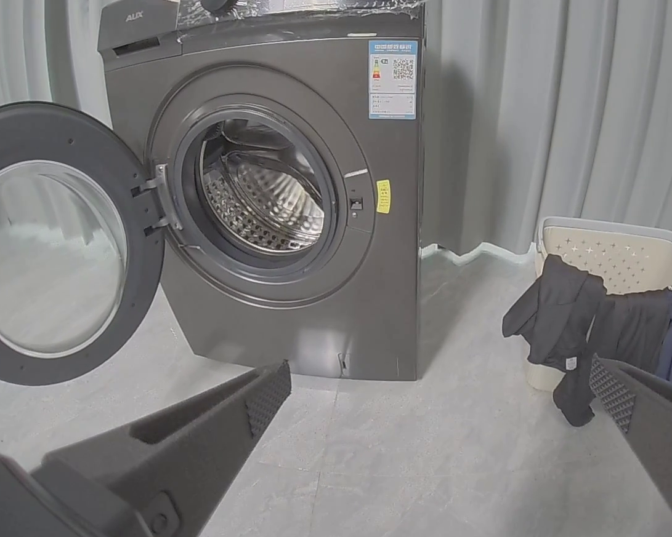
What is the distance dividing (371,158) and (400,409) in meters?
0.55

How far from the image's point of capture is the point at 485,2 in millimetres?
630

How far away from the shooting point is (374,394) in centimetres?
74.6

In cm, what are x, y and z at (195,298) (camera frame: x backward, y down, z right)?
(-74.2, 7.2, -31.9)

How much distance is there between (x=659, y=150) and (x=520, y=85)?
62.7 centimetres

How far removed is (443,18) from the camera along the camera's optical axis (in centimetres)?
74.6

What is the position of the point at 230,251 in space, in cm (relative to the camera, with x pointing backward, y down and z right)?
(-67.1, -2.9, -21.5)

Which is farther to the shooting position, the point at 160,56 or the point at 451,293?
the point at 451,293

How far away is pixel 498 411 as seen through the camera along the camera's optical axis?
63.7 cm

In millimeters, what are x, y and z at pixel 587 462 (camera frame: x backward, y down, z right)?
(-478, 426, 460)

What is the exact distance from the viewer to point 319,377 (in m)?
0.81

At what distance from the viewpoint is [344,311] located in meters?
0.64

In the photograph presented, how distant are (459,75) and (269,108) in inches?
26.22

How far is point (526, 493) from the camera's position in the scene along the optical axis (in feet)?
1.58

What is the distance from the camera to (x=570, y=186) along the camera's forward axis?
88.5cm

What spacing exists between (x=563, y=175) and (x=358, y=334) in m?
0.89

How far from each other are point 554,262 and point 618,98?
818 millimetres

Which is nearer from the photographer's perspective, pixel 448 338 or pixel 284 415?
pixel 284 415

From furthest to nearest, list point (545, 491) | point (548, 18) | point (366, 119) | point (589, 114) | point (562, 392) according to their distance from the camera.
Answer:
point (589, 114) > point (548, 18) > point (562, 392) > point (545, 491) > point (366, 119)

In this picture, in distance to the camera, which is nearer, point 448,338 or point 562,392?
point 562,392

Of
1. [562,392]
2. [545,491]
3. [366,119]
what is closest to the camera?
[366,119]

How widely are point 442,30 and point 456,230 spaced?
0.69m

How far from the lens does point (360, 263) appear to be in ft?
1.88
